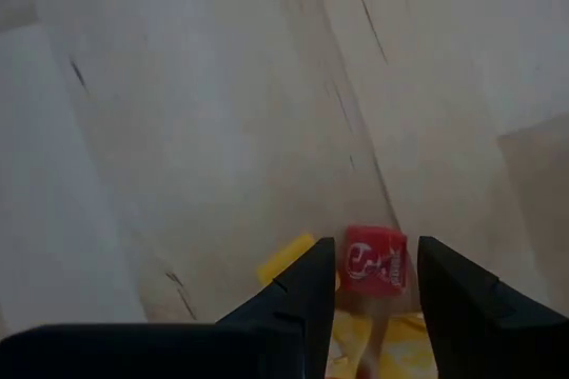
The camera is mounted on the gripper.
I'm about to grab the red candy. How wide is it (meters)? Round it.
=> 0.02m or so.
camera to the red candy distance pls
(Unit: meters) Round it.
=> It's roughly 0.11m from the lens.
